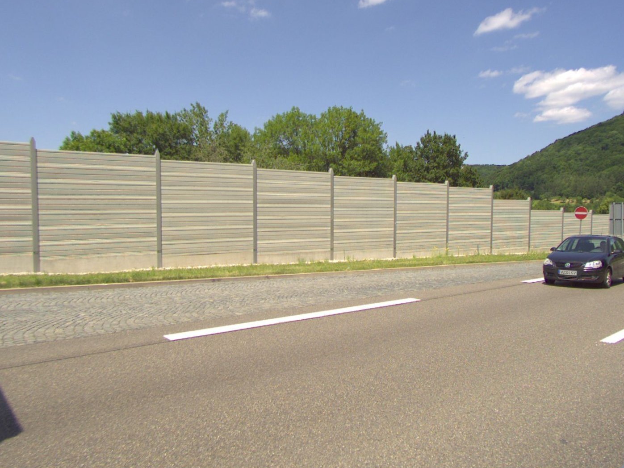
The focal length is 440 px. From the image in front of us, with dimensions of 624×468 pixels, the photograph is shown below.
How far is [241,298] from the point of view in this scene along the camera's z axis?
9.67 meters

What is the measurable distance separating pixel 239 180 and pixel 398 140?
4786 cm

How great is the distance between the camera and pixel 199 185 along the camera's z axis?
56.3 ft

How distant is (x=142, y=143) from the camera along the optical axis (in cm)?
4300

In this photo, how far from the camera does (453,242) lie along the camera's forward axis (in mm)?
25413

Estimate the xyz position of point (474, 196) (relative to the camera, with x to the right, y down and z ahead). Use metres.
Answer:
(9.48, -2.13, 26.27)

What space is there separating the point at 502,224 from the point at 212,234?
61.4ft

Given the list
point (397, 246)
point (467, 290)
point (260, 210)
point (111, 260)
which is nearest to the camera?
point (467, 290)

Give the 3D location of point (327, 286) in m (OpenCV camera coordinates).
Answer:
(0.40, 1.35, 11.84)

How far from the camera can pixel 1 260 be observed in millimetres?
13704

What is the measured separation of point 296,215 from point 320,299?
33.2 ft

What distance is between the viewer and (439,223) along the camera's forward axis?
2475 centimetres

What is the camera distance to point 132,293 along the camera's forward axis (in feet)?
33.2

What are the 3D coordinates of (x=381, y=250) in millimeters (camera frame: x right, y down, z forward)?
(3488, 783, 22491)

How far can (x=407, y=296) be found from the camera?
1032cm

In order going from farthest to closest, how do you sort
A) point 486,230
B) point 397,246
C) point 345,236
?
point 486,230 → point 397,246 → point 345,236

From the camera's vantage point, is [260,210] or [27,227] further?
[260,210]

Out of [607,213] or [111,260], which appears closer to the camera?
[111,260]

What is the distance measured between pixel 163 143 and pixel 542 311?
40826mm

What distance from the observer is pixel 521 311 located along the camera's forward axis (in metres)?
8.52

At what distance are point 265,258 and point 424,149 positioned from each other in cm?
5044

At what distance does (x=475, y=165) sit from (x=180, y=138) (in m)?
43.3

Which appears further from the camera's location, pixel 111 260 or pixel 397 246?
pixel 397 246
